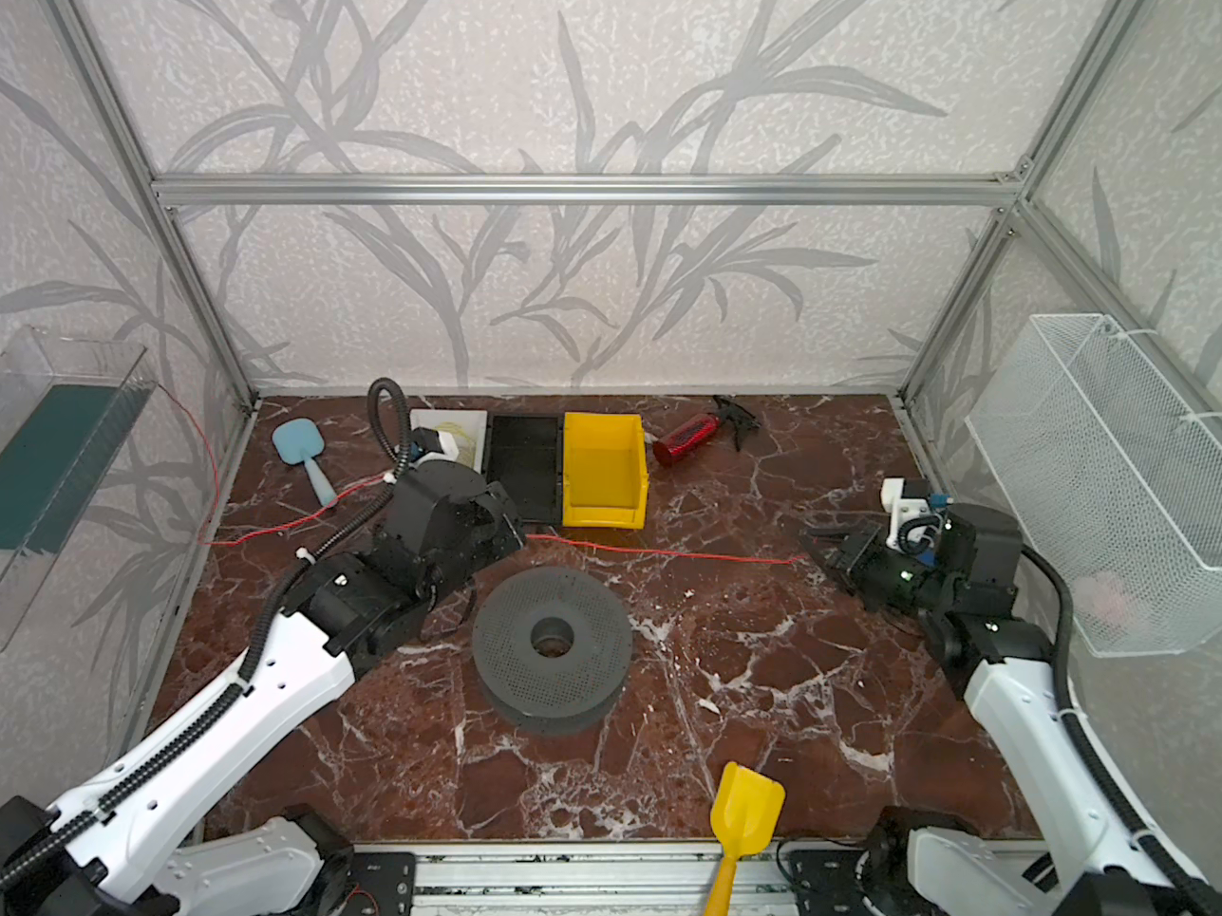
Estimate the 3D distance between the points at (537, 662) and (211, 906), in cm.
42.2
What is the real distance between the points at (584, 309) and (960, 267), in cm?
59.0
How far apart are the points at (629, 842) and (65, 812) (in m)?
0.582
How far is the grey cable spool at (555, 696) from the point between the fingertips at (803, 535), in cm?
34.7
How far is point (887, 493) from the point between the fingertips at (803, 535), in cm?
10.3
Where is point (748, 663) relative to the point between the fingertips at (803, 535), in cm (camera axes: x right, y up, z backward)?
-3.6, -18.1, -10.1
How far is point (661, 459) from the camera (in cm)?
113.2
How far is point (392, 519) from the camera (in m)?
0.542
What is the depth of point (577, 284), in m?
1.117
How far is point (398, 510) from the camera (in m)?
0.538
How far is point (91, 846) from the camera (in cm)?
39.3
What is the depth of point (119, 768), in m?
0.423
